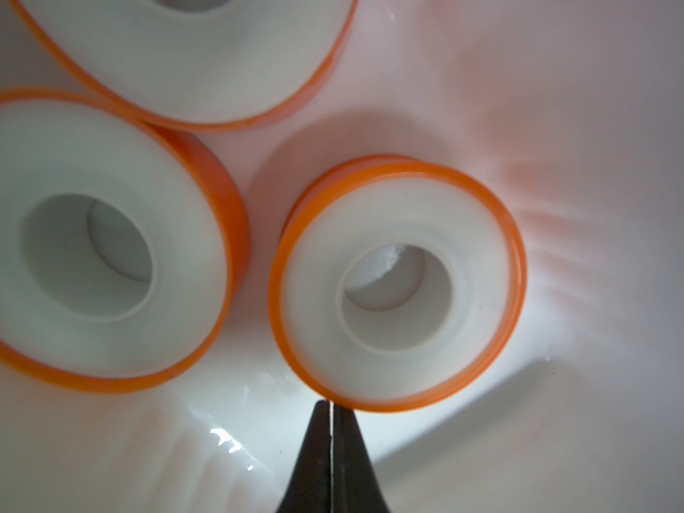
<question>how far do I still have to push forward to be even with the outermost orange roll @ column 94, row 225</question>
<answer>Around 0.013 metres</answer>
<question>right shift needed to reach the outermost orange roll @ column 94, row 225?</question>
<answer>No</answer>
